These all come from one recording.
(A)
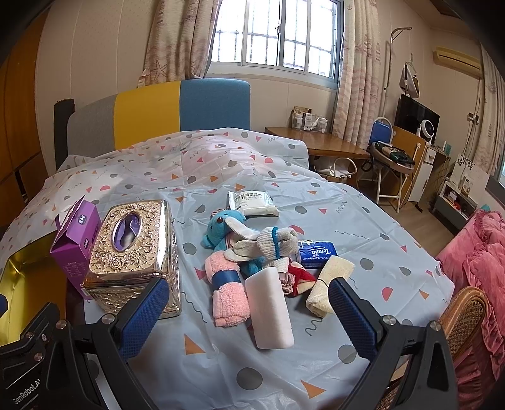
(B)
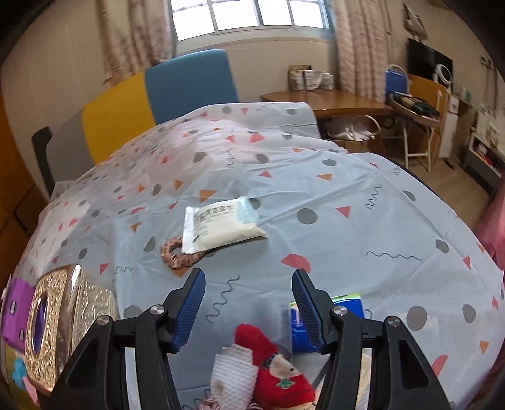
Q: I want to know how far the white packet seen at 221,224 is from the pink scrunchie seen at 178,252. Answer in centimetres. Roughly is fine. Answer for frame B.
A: 8 centimetres.
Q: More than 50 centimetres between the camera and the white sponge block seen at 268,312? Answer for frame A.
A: Nope.
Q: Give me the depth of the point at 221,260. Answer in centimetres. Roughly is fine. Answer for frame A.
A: 30 centimetres.
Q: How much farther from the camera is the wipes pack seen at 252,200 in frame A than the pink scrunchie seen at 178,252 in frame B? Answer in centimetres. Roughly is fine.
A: 17 centimetres.
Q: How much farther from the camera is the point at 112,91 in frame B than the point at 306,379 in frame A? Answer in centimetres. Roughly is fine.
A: 42 centimetres.
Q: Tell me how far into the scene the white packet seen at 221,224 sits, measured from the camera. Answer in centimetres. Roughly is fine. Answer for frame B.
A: 26 centimetres.
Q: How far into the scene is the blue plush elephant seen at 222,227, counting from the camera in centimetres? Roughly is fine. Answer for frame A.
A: 33 centimetres.
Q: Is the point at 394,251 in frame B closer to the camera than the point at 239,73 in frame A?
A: Yep.
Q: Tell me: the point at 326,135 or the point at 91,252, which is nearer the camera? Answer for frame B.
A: The point at 91,252.
